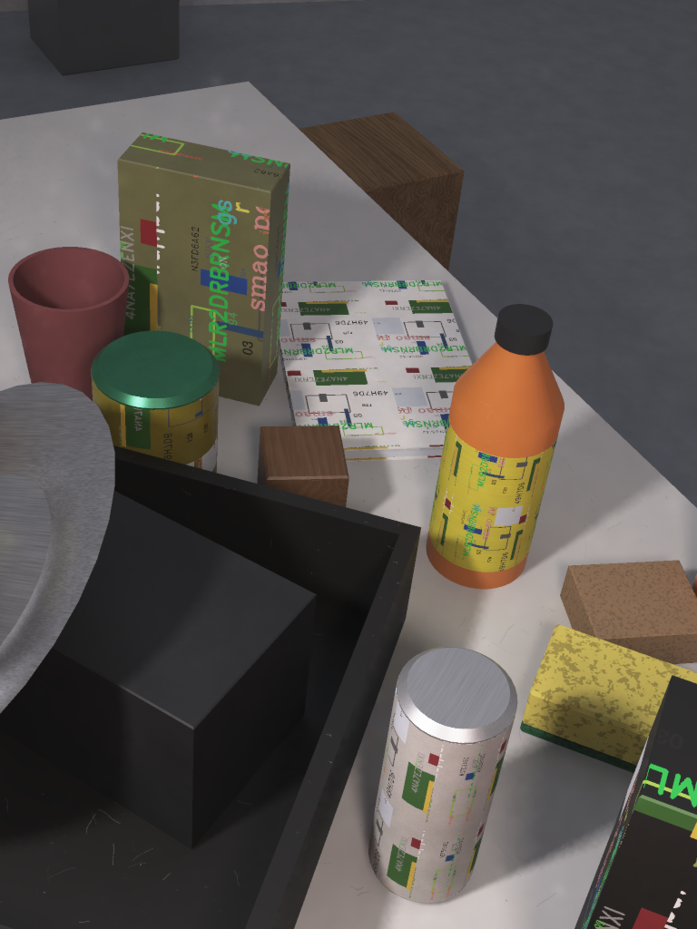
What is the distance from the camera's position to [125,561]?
651mm

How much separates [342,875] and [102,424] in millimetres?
250

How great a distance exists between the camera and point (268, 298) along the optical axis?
86.1 centimetres

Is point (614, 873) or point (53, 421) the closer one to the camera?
point (614, 873)

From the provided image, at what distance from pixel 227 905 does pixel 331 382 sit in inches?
16.07

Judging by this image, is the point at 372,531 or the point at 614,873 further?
the point at 372,531

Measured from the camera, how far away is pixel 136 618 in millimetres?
623

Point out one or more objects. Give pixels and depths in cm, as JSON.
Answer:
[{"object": "book", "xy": [372, 364], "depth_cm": 94.4}, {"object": "box", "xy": [206, 253], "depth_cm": 84.3}]

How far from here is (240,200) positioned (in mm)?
812

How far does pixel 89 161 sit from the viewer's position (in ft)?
3.783

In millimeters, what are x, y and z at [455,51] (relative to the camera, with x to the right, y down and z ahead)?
(256, -991, 3123)

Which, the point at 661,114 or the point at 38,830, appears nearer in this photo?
the point at 38,830

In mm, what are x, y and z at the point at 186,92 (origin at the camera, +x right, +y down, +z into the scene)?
(-158, -364, 1274)

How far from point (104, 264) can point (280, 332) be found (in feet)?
0.530

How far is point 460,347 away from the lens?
3.180ft

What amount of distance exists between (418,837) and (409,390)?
0.398 m

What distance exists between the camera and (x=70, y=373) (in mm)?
832

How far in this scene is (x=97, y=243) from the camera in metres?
1.054
